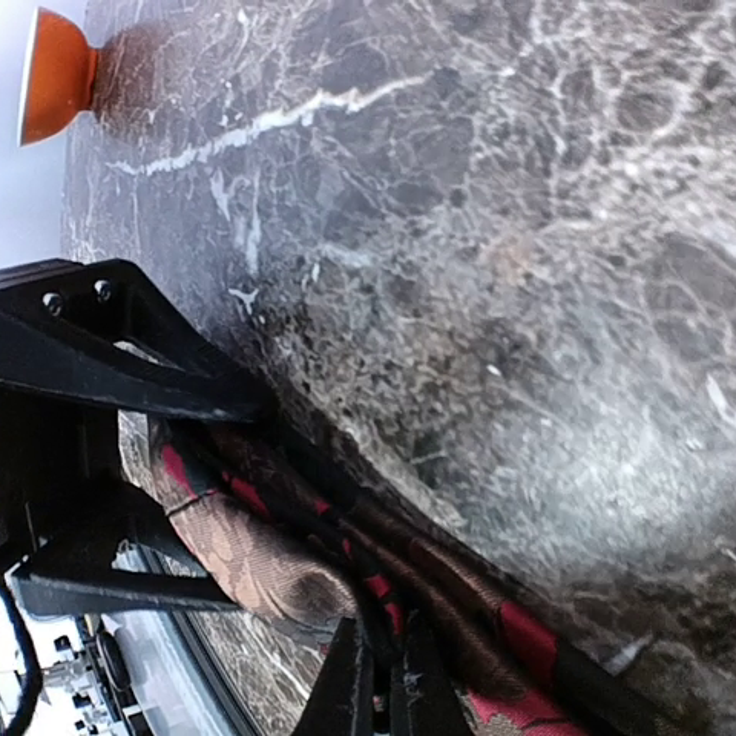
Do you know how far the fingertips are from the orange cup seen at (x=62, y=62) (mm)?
414
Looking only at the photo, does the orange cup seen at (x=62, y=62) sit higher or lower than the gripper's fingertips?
higher
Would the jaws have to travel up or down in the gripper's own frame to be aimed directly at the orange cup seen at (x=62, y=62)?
up
